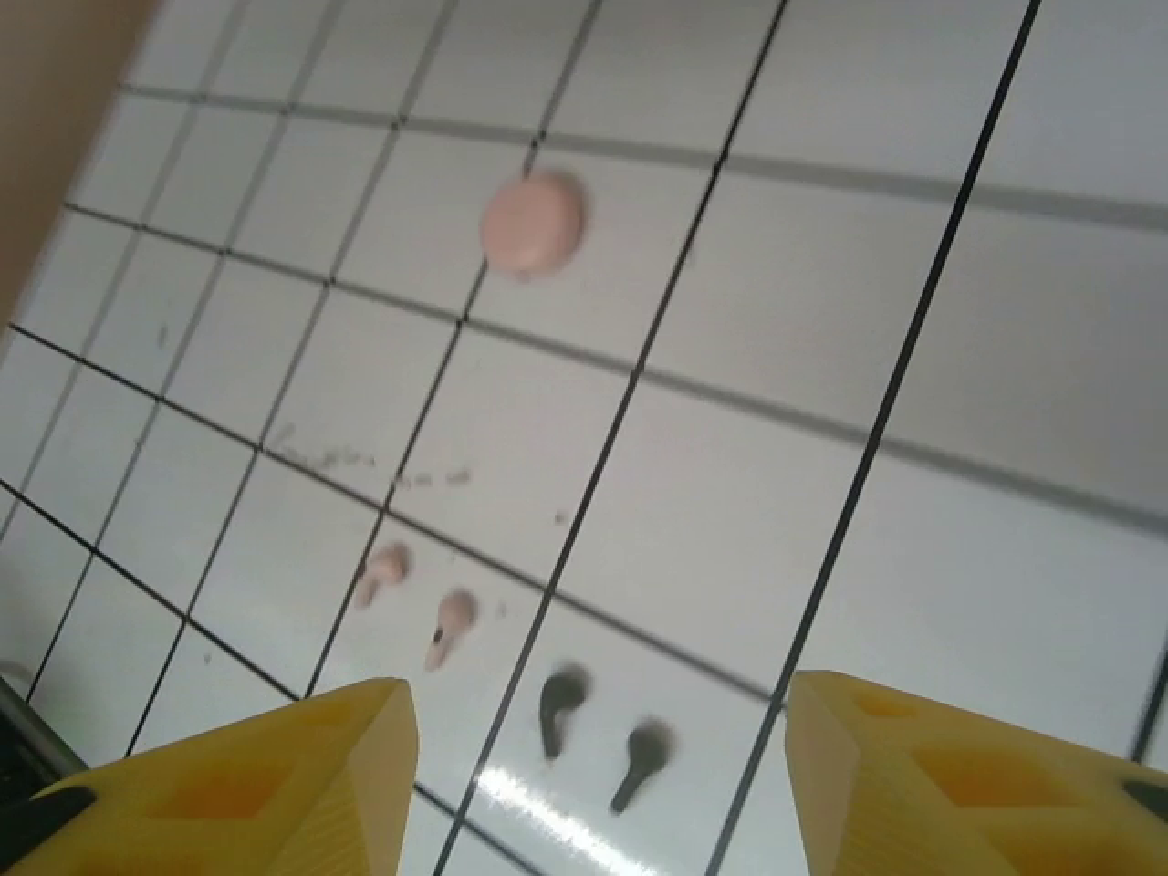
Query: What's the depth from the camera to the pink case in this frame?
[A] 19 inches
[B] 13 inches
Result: B
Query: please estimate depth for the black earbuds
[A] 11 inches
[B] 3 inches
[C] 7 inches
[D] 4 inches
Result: A
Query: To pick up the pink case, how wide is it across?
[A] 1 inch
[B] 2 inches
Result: B
